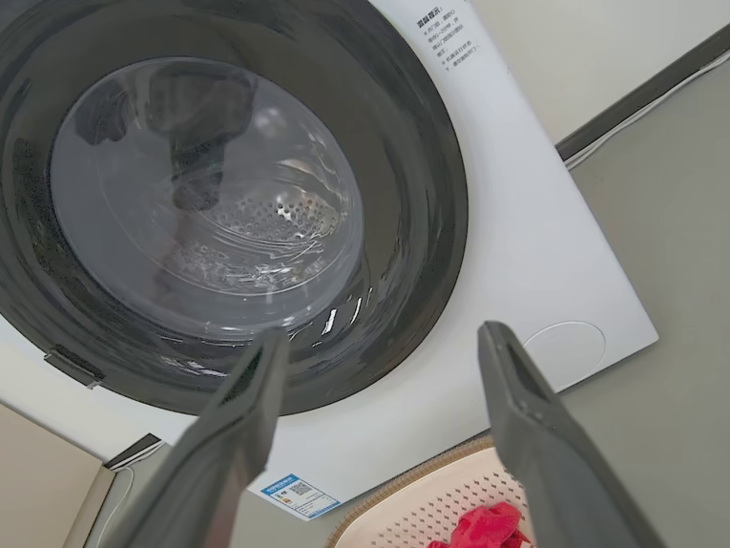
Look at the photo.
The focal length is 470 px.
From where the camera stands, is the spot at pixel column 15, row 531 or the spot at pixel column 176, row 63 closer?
The nearer one is the spot at pixel column 176, row 63.
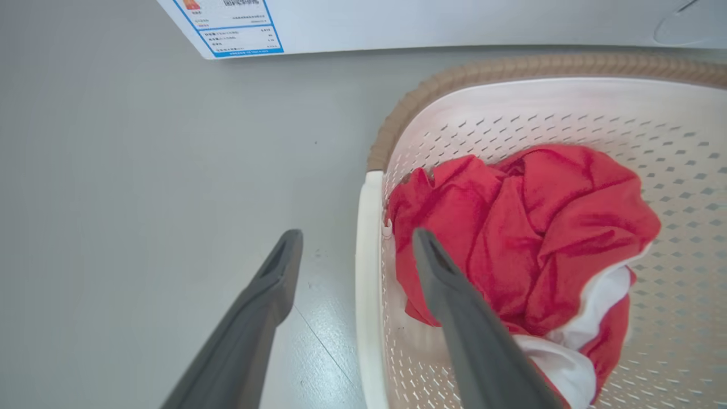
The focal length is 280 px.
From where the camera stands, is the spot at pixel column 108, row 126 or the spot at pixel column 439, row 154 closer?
The nearer one is the spot at pixel column 439, row 154.
